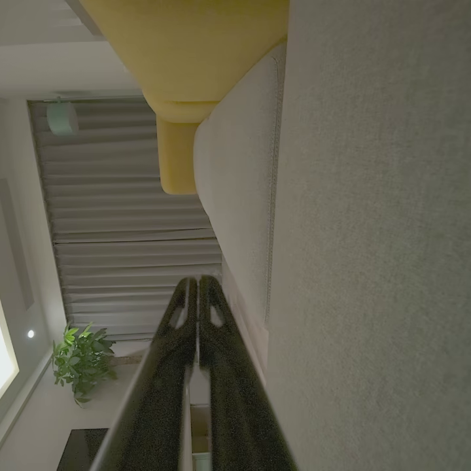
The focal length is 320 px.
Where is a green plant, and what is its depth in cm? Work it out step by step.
Position in the image: (82, 354)
Opposite edges: (56, 382), (106, 338)
Apparent span = √((106 - 56)² + (382 - 338)²) = 67 px
Real span ≈ 70.8 cm
Depth = focal length · real span / apparent span = 320 · 70.8 / 67 = 338.1 cm
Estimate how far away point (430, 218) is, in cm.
14.7
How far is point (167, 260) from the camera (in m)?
4.035
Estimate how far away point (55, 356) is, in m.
3.568
